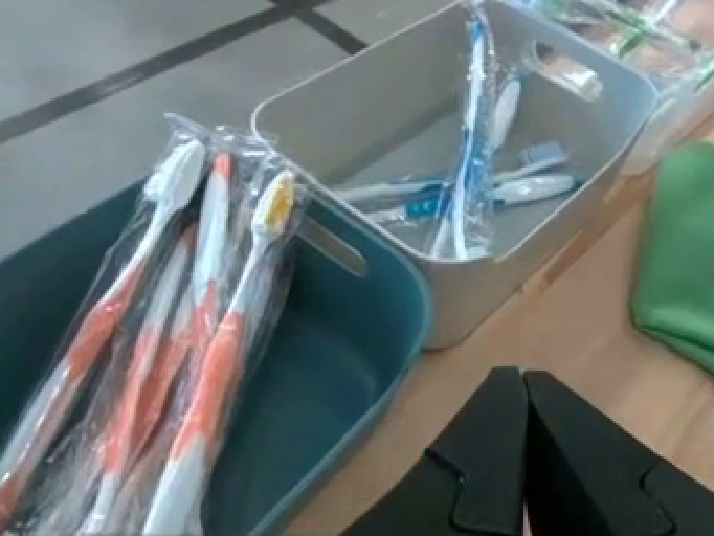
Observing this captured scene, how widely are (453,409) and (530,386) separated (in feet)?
0.770

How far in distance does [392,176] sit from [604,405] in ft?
0.609

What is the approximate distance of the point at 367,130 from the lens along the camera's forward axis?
0.408 metres

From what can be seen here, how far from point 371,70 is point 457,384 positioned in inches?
7.08

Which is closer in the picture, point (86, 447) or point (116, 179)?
point (86, 447)

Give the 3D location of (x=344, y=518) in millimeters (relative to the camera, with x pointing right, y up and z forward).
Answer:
(-5, -107, 290)

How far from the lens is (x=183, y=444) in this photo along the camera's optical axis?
0.835 ft

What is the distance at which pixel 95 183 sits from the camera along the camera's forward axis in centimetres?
164.8

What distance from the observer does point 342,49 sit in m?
2.034

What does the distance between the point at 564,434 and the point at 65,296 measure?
0.258 m

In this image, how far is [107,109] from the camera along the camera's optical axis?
5.987 feet

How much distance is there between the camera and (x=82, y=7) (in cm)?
213.7

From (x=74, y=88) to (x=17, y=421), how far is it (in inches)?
69.08

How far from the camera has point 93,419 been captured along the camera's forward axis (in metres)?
0.269

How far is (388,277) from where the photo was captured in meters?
0.288

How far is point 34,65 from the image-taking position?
193.5cm

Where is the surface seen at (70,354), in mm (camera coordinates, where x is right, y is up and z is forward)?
(-111, -35, 285)

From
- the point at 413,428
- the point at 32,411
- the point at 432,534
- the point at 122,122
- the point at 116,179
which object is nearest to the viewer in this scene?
the point at 432,534

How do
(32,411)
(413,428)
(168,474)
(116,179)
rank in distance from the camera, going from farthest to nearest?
1. (116,179)
2. (413,428)
3. (32,411)
4. (168,474)

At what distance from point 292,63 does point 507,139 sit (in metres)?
1.651

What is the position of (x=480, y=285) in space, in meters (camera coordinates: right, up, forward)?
(0.057, -0.008, 0.306)

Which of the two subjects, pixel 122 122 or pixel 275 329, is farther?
pixel 122 122

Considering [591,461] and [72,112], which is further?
[72,112]
